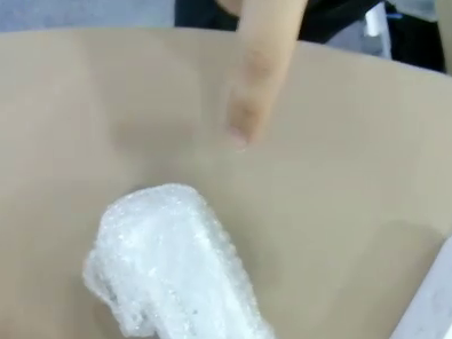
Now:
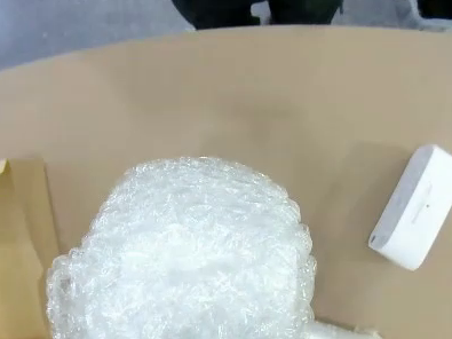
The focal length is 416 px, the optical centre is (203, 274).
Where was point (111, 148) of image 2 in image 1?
[35, 189]
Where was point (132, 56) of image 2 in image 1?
[85, 50]
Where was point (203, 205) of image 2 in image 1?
moved
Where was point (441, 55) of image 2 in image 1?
out of view
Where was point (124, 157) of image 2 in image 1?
[53, 206]
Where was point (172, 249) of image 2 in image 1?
moved
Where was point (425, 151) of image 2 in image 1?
out of view
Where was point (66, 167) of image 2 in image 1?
out of view
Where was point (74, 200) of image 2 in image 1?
out of view
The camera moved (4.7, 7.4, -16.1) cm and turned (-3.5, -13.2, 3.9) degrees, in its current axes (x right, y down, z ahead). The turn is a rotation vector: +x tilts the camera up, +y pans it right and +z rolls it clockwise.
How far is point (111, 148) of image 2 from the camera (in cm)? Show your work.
In image 1: (35, 189)
Lens distortion: too large to triangulate
Depth by eye ≈ 47.3 cm
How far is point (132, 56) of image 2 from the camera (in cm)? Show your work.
In image 1: (85, 50)
Lens distortion: too large to triangulate
Depth by eye ≈ 44.8 cm
